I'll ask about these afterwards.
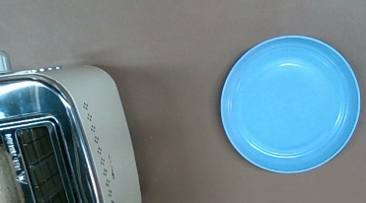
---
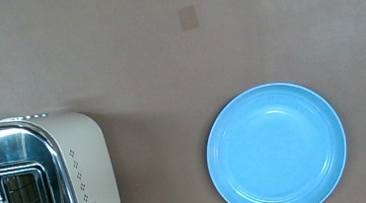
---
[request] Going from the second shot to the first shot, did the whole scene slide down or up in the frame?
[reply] Up.
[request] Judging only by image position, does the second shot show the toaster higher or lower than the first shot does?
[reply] Lower.
